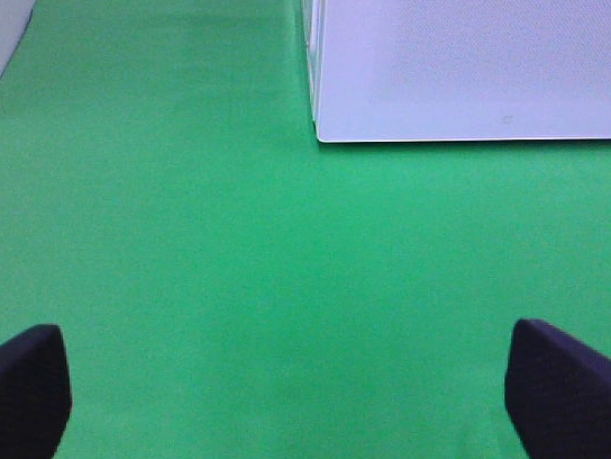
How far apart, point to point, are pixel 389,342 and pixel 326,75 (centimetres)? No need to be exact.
23
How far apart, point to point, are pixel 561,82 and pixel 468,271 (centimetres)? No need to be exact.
19
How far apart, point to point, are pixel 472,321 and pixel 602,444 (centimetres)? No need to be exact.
33
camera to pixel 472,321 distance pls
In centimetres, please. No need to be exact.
41
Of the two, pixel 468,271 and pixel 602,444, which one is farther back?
pixel 468,271
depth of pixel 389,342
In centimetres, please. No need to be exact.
40
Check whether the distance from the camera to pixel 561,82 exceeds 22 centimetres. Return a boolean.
true
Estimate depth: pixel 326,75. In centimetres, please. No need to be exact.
47
